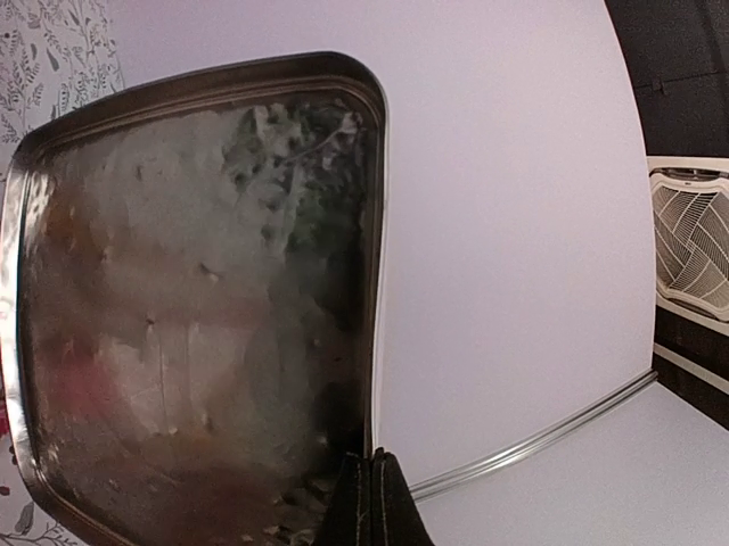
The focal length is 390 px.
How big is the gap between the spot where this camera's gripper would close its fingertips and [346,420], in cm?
1.5

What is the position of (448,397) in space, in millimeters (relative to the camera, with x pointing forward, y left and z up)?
(713, -158, -245)

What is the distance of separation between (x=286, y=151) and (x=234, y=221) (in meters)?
0.02

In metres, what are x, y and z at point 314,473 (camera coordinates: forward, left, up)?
(0.093, 0.014, -0.054)

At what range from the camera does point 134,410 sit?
0.347 ft

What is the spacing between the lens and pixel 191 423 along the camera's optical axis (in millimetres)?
101

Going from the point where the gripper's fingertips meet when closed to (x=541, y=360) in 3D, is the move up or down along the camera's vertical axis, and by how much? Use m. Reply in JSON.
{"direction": "down", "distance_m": 0.132}

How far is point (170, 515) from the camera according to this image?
0.10m

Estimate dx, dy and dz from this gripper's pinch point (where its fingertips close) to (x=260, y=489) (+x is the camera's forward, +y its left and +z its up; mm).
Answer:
(2, 31, -10)

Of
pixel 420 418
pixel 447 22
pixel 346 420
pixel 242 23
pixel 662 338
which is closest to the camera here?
pixel 346 420

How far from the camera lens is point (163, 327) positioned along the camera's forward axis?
0.11 metres

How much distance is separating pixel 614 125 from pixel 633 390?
63.9 centimetres

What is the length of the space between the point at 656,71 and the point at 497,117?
175.9 cm

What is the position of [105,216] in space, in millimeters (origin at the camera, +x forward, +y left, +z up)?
(114, 91, 19)

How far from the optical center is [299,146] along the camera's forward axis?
101mm

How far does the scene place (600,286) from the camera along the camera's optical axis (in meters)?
0.72

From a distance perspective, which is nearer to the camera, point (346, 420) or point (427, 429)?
point (346, 420)

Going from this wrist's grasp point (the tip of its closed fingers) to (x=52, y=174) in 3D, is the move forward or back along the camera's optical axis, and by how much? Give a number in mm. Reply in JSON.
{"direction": "forward", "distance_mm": 28}

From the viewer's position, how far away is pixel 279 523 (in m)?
0.09

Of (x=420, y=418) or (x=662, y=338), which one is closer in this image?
(x=420, y=418)

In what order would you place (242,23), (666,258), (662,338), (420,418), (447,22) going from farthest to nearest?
(662,338) > (666,258) > (420,418) > (447,22) > (242,23)

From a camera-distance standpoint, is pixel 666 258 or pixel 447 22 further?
pixel 666 258

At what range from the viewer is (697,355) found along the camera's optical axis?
1.52 m

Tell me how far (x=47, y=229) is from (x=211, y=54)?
0.52m

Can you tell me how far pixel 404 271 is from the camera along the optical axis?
2.106 feet

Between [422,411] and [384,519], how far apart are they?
69.1 centimetres

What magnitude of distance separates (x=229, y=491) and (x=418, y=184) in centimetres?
56.9
